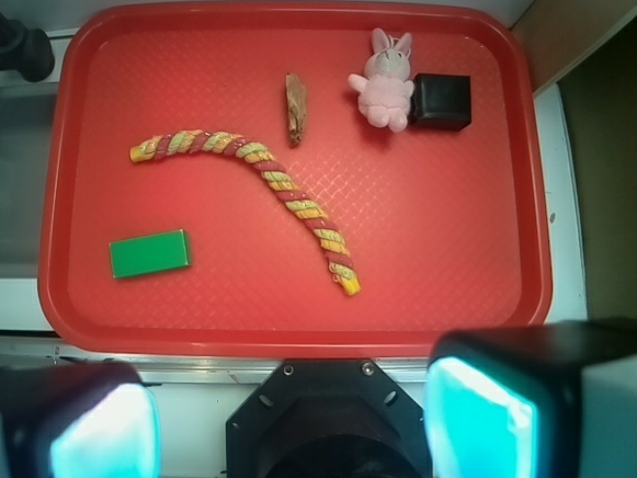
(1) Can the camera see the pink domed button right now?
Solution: Nope
